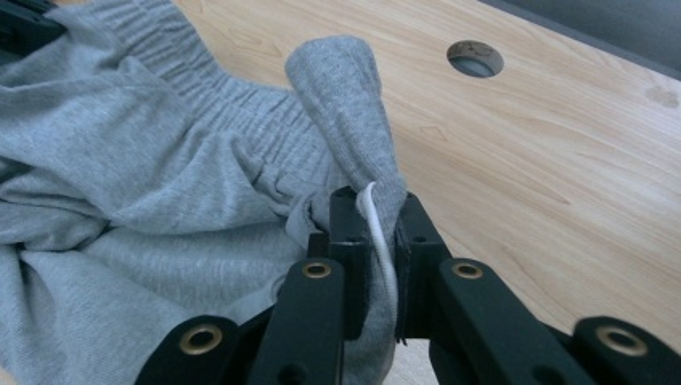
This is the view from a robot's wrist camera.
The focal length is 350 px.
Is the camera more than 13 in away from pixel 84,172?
No
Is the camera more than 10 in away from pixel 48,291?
No
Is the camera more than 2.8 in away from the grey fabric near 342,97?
Yes
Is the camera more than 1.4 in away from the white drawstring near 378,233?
Yes
